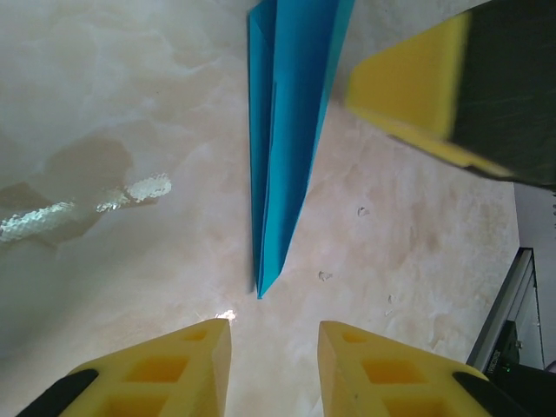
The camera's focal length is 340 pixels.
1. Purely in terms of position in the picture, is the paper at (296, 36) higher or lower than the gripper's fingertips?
higher
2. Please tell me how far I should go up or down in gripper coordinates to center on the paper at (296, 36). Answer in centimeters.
8 centimeters up
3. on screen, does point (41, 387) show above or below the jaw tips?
below
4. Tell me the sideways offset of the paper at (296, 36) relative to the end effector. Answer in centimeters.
1 centimeter right
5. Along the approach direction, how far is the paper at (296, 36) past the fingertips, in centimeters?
12 centimeters
